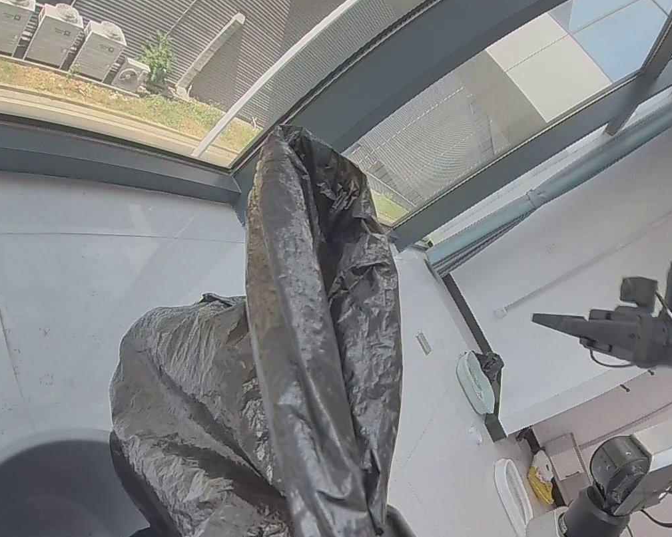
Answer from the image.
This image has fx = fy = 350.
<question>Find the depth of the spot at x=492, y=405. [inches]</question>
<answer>77.1 inches</answer>
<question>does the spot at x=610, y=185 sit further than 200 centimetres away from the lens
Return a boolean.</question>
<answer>true</answer>
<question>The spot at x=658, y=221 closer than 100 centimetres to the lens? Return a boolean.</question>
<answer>false</answer>
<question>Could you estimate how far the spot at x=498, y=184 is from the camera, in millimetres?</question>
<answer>2080 millimetres</answer>
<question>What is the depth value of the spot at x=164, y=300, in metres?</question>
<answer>0.628 metres</answer>
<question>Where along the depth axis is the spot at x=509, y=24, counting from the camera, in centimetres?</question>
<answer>69.3 centimetres</answer>
